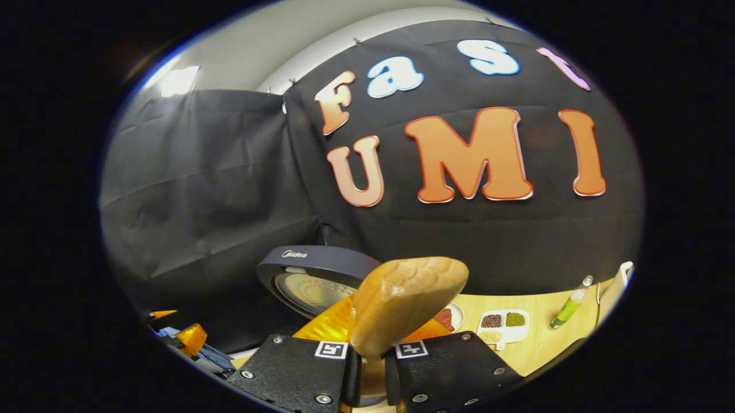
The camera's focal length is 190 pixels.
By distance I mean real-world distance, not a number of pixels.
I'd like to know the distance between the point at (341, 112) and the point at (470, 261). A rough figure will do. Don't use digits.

Eighty-four centimetres.

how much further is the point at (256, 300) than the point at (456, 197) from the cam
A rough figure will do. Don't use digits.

Twenty-three centimetres.

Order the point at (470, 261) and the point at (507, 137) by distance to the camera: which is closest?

The point at (507, 137).

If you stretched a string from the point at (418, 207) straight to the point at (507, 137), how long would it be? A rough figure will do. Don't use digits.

Forty centimetres.

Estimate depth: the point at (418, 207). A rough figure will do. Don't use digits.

Sixty-one centimetres.

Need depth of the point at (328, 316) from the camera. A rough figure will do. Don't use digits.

Ten centimetres.

